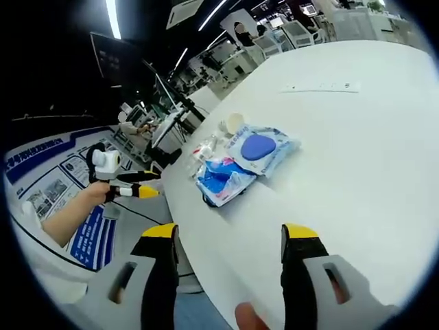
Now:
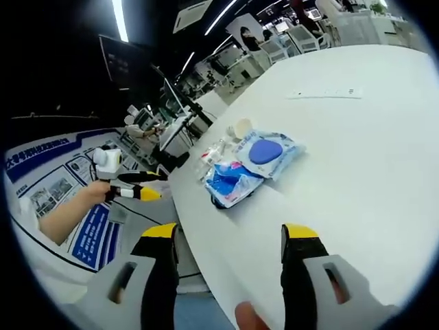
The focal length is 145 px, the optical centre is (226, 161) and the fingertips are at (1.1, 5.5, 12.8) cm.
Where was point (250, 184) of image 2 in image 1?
[242, 181]
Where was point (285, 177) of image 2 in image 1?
[278, 173]
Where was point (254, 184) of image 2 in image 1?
[247, 181]
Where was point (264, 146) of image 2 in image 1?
[256, 141]
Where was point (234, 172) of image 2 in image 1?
[226, 169]
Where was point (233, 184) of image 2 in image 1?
[224, 181]
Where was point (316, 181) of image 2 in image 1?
[311, 178]
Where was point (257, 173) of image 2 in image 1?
[249, 170]
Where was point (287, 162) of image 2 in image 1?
[280, 158]
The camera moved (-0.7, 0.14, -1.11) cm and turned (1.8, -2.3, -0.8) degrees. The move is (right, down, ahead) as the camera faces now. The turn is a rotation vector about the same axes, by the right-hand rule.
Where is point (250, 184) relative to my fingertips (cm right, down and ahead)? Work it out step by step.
In image 1: (242, 181)
Lens distortion: small
Without the rotation = (242, 181) rotated by (-1.8, 2.3, 0.8) degrees = (248, 186)
Disparity in x = 248 - 250 = -2 px, too small to triangulate
Depth by eye ≈ 28.3 cm
Right of the camera ≈ 4.8 cm
Down from the camera ≈ 4.7 cm
From the fingertips = (right, down, depth) - fingertips = (4.8, 4.7, 28.3) - (1.1, 5.5, 12.8) = (3.7, -0.8, 15.5) cm
Between the fingers? no
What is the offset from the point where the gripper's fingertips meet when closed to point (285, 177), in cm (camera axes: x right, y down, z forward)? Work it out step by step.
In image 1: (278, 173)
Lens distortion: small
Without the rotation = (278, 173) rotated by (-1.8, 2.3, 0.8) degrees = (285, 179)
Disparity in y = 179 - 177 = 2 px, too small to triangulate
Depth by eye ≈ 28.0 cm
Right of the camera ≈ 12.0 cm
Down from the camera ≈ 3.3 cm
From the fingertips = (right, down, depth) - fingertips = (12.0, 3.3, 28.0) - (1.1, 5.5, 12.8) = (10.9, -2.2, 15.2) cm
Between the fingers? no
